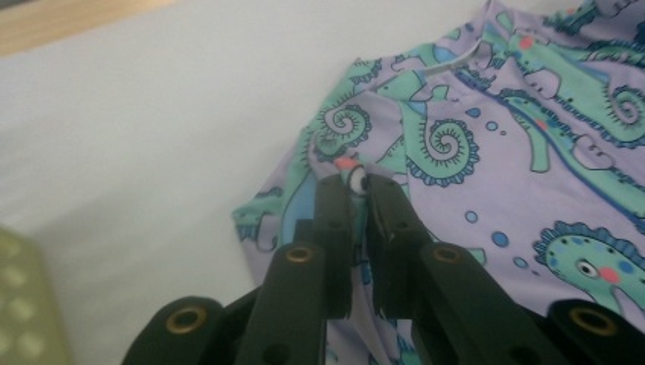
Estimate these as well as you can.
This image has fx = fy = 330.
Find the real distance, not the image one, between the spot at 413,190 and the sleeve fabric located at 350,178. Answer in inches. ~3.2 inches.
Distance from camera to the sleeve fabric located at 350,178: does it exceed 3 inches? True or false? True.
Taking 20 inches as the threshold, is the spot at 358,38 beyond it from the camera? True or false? False.
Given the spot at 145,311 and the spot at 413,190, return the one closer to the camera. The spot at 145,311.
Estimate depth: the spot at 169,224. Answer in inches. ~6.6 inches.
